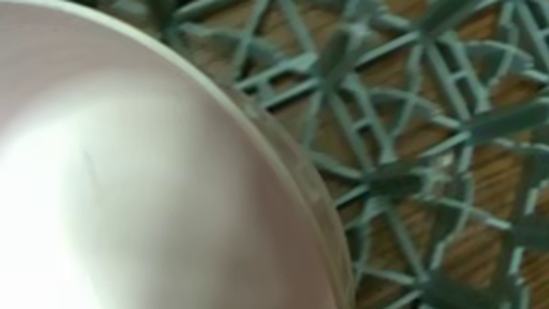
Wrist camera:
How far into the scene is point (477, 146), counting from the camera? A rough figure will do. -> about 11 inches
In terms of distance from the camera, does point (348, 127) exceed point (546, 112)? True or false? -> true
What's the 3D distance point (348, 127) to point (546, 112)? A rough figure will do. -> about 3 inches
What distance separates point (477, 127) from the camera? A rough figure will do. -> about 10 inches
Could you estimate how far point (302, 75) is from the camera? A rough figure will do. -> about 10 inches
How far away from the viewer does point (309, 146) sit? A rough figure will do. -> about 10 inches
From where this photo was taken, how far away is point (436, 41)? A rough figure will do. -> about 11 inches
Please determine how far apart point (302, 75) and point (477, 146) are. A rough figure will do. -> about 3 inches
